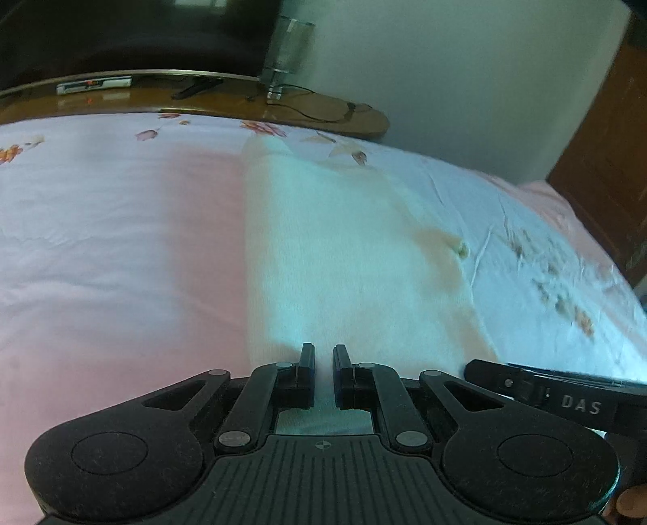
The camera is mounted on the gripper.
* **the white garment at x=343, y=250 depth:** 215mm
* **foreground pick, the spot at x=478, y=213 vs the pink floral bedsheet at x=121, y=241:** the pink floral bedsheet at x=121, y=241
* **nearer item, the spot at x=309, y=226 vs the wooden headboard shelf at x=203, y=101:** the spot at x=309, y=226
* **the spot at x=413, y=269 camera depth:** 229mm
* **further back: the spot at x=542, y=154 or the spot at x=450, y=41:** the spot at x=542, y=154
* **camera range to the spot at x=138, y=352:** 143mm
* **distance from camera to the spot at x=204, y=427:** 67mm
